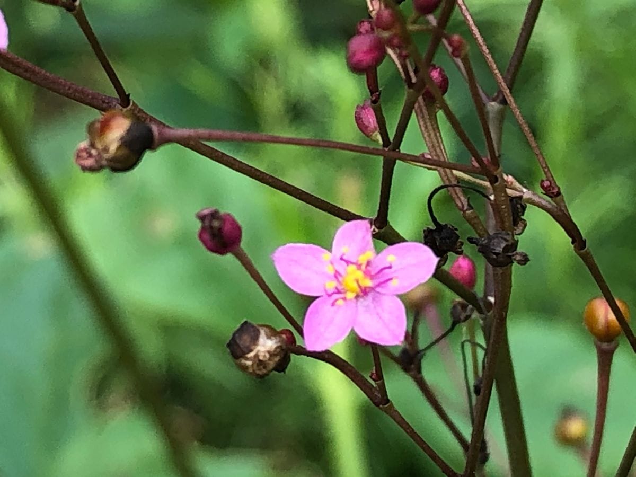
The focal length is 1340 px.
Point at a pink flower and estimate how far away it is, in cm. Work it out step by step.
Location: (353, 285)
Edge pixels: (290, 287), (430, 277)
Span in pixels = √((430 - 290)² + (287 - 277)²) = 140 px
Actual span ≈ 1.1 cm
Depth = focal length · actual span / span in pixels = 1340 · 1.1 / 140 = 10.5 cm
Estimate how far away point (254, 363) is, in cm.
10.3
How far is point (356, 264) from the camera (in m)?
0.111
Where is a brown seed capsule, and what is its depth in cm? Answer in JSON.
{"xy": [258, 349], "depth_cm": 10.3}
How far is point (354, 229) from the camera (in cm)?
10.5
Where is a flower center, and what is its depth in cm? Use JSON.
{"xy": [350, 276], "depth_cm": 11.0}
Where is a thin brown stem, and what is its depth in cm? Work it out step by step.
Location: (290, 140)
Edge pixels: (156, 130), (479, 170)
Span in pixels = √((479 - 156)² + (170 - 130)²) = 325 px
Actual span ≈ 2.2 cm
Depth = focal length · actual span / span in pixels = 1340 · 2.2 / 325 = 9.1 cm
